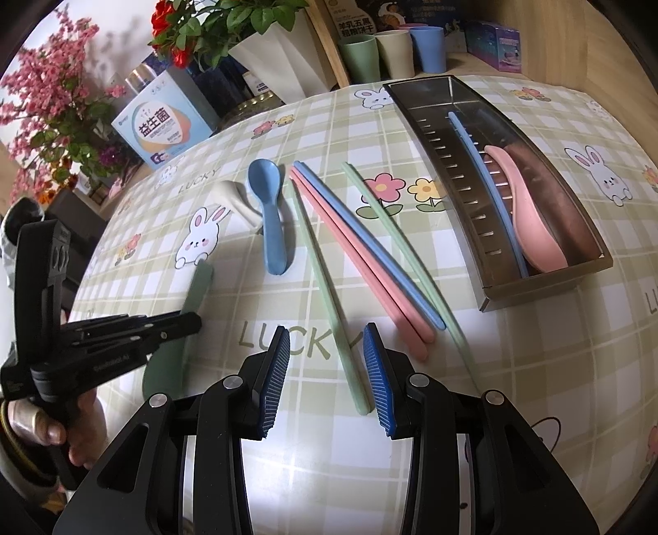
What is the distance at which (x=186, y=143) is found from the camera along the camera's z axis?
55.8 cm

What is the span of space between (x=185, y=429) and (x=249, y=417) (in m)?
0.024

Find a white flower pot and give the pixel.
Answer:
[279,53]

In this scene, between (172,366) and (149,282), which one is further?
(149,282)

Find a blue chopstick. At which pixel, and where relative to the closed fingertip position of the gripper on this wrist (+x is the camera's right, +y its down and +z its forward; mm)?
(481,166), offset (136, -130, 48)

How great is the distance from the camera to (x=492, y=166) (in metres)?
0.177

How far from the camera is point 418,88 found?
0.784ft

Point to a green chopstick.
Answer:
(325, 289)

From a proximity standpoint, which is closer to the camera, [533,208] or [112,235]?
[533,208]

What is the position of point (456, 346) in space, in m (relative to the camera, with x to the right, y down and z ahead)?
(0.077, 0.042, 0.130)

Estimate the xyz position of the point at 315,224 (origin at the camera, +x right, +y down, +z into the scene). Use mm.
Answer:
(-8, -41, 213)

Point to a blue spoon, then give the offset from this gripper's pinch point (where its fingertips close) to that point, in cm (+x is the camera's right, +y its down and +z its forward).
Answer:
(270, 222), offset (-4.6, -7.9, 7.7)

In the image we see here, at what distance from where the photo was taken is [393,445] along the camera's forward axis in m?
0.114

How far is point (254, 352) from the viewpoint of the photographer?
173 mm

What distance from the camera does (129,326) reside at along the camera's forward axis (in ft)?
0.530

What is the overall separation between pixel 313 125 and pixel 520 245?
30.1 cm

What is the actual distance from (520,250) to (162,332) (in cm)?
25.7

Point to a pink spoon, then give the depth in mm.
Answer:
(531,222), 130 mm

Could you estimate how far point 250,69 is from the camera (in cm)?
35.8

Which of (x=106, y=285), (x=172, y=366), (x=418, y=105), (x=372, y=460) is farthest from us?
(x=106, y=285)

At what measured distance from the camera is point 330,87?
41.2 cm

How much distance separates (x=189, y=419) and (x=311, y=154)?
0.927ft

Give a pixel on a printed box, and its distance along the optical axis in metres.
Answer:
(165,128), 0.502 metres
